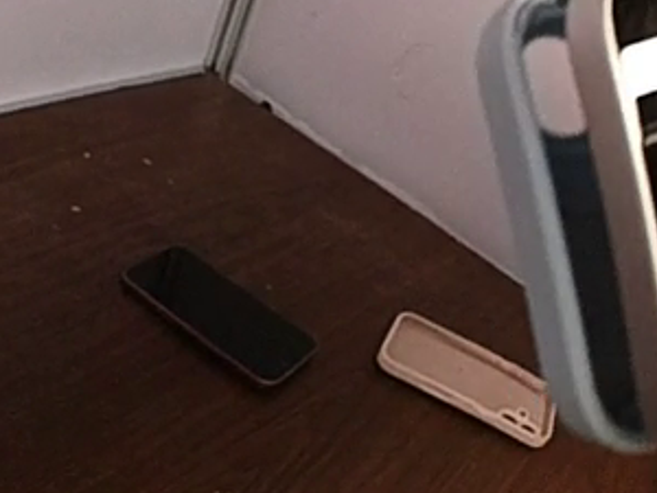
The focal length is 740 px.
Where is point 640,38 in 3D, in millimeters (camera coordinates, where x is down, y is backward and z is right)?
(-29, -92, 43)

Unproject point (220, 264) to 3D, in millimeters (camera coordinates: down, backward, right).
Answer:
(14, -598, -88)

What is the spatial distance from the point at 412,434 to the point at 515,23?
0.451 m

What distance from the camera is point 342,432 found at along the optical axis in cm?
49.5

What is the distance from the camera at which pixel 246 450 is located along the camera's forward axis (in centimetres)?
45.6

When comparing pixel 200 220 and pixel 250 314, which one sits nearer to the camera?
pixel 250 314

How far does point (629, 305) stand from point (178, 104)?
0.754 m

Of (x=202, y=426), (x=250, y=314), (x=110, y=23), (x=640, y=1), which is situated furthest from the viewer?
(x=110, y=23)

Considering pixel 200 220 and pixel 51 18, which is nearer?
pixel 200 220

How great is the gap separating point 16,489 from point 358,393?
0.834ft

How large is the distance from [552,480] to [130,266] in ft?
1.180

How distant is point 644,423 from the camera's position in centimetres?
9.3

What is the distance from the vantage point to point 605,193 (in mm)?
90

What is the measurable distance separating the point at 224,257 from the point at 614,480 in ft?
1.210

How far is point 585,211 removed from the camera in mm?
93

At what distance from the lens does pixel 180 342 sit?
1.676ft

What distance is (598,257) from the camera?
0.092m

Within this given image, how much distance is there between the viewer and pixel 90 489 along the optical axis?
39.1cm

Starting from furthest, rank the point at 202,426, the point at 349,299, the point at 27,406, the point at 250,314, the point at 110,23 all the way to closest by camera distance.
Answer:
1. the point at 110,23
2. the point at 349,299
3. the point at 250,314
4. the point at 202,426
5. the point at 27,406

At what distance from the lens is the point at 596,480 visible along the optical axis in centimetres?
53.8

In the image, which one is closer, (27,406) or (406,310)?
(27,406)

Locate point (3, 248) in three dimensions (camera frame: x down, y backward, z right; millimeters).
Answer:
(2, -520, -245)

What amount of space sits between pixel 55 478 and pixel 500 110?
372 millimetres
